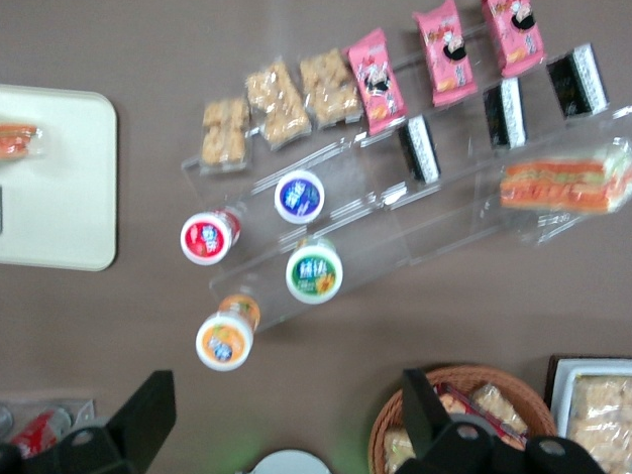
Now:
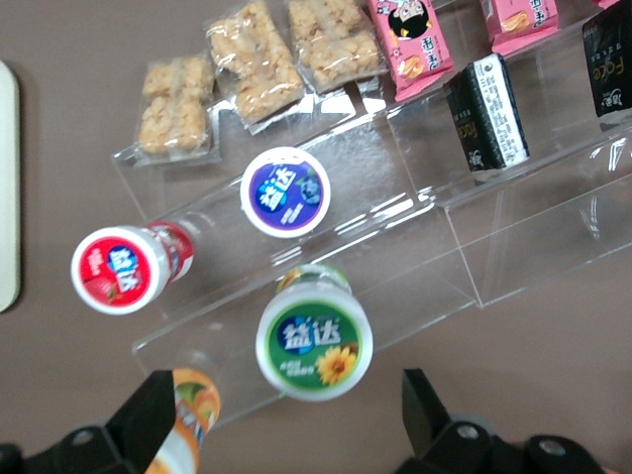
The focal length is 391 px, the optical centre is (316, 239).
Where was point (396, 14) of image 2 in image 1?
[368, 80]
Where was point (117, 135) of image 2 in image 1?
[182, 149]
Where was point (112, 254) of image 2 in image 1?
[203, 230]
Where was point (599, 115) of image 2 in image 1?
[491, 147]
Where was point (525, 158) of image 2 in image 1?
[437, 179]
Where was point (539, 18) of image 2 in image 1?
[461, 81]
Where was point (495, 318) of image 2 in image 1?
[438, 276]
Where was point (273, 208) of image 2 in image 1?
[292, 207]
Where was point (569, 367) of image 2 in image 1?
[489, 311]
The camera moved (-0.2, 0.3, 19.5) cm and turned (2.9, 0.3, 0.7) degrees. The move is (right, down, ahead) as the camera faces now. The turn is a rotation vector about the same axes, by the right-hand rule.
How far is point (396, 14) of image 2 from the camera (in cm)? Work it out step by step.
In image 1: (368, 80)
Lens distortion: small
Corrected for the turn = (368, 80) rotated by (-2.9, -0.3, -0.7) degrees = (363, 102)
Parallax in y = 102 - 14 = 88 px
Pixels from centre = 102 - 239 = -137 px
Depth = (focal length × move down - pixels from centre × move ahead) / parallax = (391 × 0.3 - (-137) × 19.5) / 88 = (117.3 - (-2671.5)) / 88 = 2788.8 / 88 = 31.7 cm
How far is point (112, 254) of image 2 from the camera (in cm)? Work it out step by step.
In image 1: (203, 230)
Lens distortion: small
Corrected for the turn = (203, 230) rotated by (-2.9, -0.3, -0.7) degrees = (201, 251)
Parallax in x = 201 - 112 = 89 px
Pixels from centre = 201 - 316 = -115 px
Depth = (focal length × move right - pixels from centre × move ahead) / parallax = (391 × (-0.2) - (-115) × 19.5) / 89 = (-78.2 - (-2242.5)) / 89 = 2164.3 / 89 = 24.3 cm
